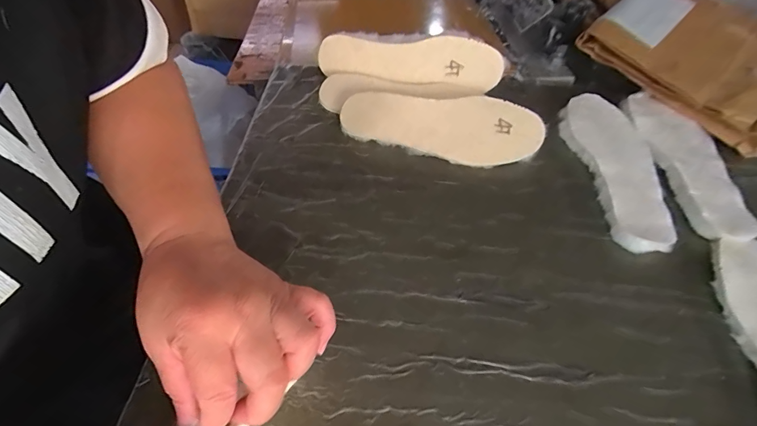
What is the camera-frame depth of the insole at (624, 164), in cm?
49.1
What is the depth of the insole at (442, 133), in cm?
49.5
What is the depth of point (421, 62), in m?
0.537
